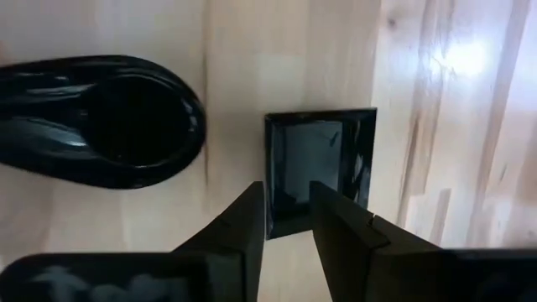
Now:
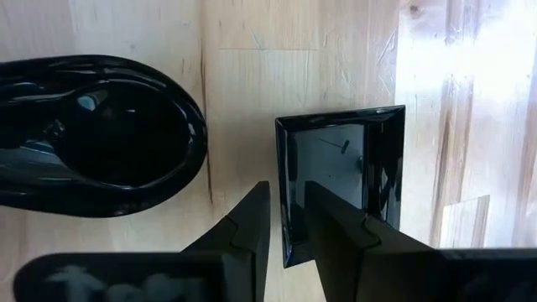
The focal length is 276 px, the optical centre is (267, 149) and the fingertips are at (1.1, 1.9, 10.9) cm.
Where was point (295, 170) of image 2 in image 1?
[281, 159]
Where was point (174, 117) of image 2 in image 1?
[179, 109]
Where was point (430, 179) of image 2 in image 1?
[398, 173]
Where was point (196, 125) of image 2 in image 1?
[199, 118]
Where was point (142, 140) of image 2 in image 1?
[151, 127]
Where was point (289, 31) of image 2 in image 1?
[280, 38]
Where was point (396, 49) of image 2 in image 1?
[374, 57]
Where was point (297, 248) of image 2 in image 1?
[278, 224]
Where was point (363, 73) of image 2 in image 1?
[344, 77]
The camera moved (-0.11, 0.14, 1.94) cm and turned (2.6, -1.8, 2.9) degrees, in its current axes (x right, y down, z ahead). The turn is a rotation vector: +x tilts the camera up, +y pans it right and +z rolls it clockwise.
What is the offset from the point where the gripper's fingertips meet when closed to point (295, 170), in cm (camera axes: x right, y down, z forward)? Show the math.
Match in image 1: (281, 159)
Lens distortion: small
With the camera's turn undone = (281, 159) rotated by (-2.6, 1.8, -2.9) degrees = (291, 171)
Shift in x = 291 − 295 = -4 px, too small to triangulate
Depth ≈ 11.7 cm
Right of the camera = (x − centre x) × depth / focal length = (295 − 267) × 11.7 / 276 = 1.2 cm
Down from the camera = (y − centre y) × depth / focal length = (170 − 149) × 11.7 / 276 = 0.9 cm
From the fingertips = (right, down, depth) − fingertips = (1.2, 0.9, 11.7) − (1.1, 1.9, 10.9) = (0.1, -1.0, 0.8) cm
Is that point where the fingertips would close? maybe
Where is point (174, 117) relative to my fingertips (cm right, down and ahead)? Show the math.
Match in image 1: (179, 109)
Lens distortion: small
With the camera's turn undone = (179, 109) rotated by (-2.6, 1.8, -2.9) degrees = (187, 126)
Shift in x = 187 − 174 = 13 px
Pixels from centre = 187 − 267 = -80 px
Depth = (focal length × move right − pixels from centre × move ahead) / shift = (276 × (-0.11) − (-80) × 1.94) / 13 = (-30.36 − (-155.2)) / 13 = 124.84 / 13 = 9.6 cm
Right of the camera = (x − centre x) × depth / focal length = (174 − 267) × 9.6 / 276 = -3.2 cm
Down from the camera = (y − centre y) × depth / focal length = (117 − 149) × 9.6 / 276 = -1.1 cm
From the fingertips = (right, down, depth) − fingertips = (-3.2, -1.1, 9.6) − (1.1, 1.9, 10.9) = (-4.3, -3.0, -1.3) cm
Is that point where the fingertips would close? no
